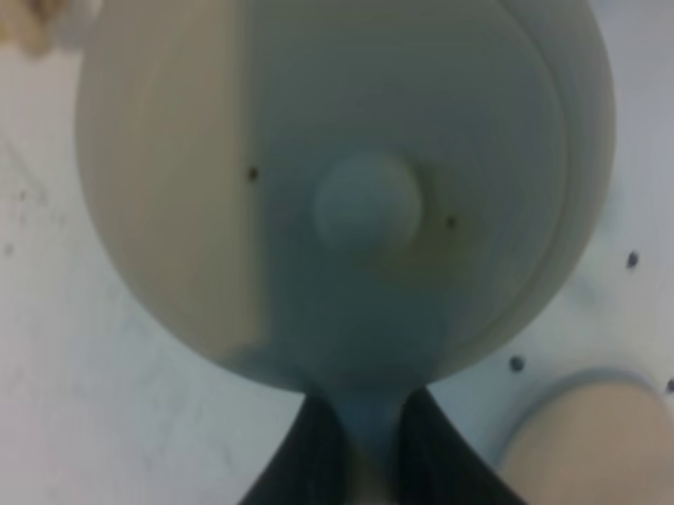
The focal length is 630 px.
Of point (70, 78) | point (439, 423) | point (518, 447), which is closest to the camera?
point (439, 423)

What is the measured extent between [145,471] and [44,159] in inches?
4.36

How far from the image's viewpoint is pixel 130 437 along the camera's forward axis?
0.720 ft

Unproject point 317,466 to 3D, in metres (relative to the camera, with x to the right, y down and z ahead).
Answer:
(-0.002, 0.029, 0.089)

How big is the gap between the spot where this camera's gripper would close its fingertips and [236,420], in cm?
12.3

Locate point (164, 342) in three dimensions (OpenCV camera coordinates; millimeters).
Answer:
(-58, 29, 218)

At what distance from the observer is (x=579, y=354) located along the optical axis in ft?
0.94

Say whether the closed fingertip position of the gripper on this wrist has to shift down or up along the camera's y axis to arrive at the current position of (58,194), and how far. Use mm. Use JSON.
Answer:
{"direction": "up", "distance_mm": 50}

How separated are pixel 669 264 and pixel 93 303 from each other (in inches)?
9.85

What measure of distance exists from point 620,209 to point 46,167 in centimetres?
23.1

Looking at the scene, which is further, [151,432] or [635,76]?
[635,76]

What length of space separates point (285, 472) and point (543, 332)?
212mm

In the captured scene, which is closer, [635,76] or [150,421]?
[150,421]

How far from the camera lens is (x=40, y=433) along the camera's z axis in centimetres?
20.9

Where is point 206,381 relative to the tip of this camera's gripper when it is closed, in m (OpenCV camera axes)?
(-0.050, 0.014, 0.106)

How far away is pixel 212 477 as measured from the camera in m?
0.23

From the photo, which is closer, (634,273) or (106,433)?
(106,433)

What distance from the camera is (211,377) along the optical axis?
0.23 meters

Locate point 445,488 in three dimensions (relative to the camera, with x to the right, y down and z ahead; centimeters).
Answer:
(1.4, 3.0, 8.3)

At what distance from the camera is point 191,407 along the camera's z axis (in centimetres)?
22.5

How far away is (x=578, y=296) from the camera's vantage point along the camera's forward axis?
0.920 feet

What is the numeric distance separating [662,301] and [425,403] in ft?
0.77

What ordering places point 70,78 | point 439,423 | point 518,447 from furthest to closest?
point 518,447 > point 70,78 > point 439,423

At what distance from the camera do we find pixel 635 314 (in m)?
0.29

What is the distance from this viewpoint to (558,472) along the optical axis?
0.27 meters

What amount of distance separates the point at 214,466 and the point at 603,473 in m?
0.16

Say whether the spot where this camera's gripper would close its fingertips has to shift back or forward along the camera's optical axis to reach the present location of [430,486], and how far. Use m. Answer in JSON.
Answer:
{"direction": "back", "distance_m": 0.034}
